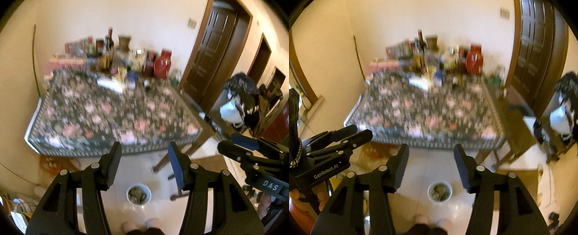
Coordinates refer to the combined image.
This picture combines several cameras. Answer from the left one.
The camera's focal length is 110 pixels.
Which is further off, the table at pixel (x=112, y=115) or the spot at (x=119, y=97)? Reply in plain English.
Between the table at pixel (x=112, y=115) and the spot at (x=119, y=97), the one lying at greater depth is the spot at (x=119, y=97).
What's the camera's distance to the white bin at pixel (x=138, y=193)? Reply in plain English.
The estimated depth of the white bin at pixel (x=138, y=193) from the camera is 76.9 cm.
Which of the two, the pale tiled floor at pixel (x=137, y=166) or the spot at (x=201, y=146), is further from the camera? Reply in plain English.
Between the spot at (x=201, y=146) and the pale tiled floor at pixel (x=137, y=166), the one that lies farther from the camera is the spot at (x=201, y=146).
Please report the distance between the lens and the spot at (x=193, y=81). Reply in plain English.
The camera is separated from the spot at (x=193, y=81) by 189.7 cm.
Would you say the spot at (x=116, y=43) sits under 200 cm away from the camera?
Yes.
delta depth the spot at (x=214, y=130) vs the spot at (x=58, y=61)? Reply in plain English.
With the spot at (x=58, y=61) set to zero depth, the spot at (x=214, y=130) sits at 95.0 cm.
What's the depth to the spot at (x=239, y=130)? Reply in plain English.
The z-distance from the camera to the spot at (x=239, y=130) is 108.3 cm.
